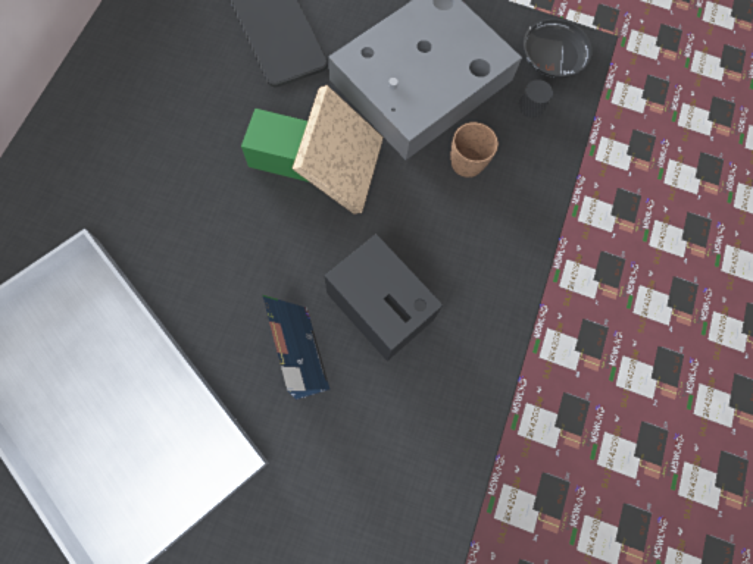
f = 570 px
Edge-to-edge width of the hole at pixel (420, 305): 0.5 inches
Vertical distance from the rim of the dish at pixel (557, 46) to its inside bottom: 0.5 inches
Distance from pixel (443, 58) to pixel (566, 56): 6.6 inches
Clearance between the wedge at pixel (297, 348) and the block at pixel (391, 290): 1.0 inches
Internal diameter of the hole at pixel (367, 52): 0.6 inches
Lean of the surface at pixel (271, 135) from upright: 90°
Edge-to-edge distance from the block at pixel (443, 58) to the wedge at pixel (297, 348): 8.0 inches
